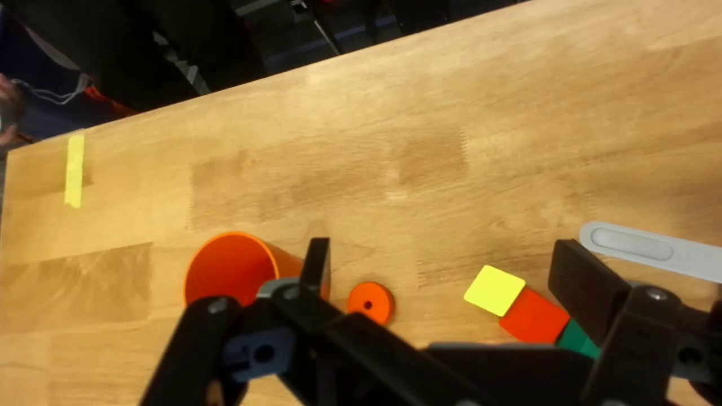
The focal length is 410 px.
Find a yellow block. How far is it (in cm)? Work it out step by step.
Position in the image: (494, 291)
Opposite edges: (485, 309), (503, 271)
Apparent span = √((503 − 485)² + (309 − 271)²) = 42 px
Actual span ≈ 2.9 cm
Distance = focal length × actual span / apparent span = 410 × 2.9 / 42 = 28.3 cm
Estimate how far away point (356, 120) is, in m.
0.372
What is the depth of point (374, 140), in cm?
36.3
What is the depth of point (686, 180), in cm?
28.5
